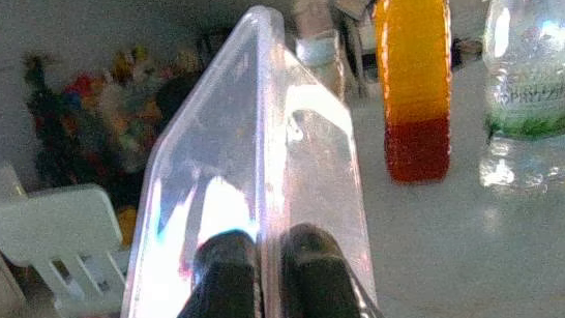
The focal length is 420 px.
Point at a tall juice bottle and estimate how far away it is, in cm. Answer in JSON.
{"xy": [413, 31], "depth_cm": 34.2}
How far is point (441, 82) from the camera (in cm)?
35.4
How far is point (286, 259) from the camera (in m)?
0.087
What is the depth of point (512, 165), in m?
0.324
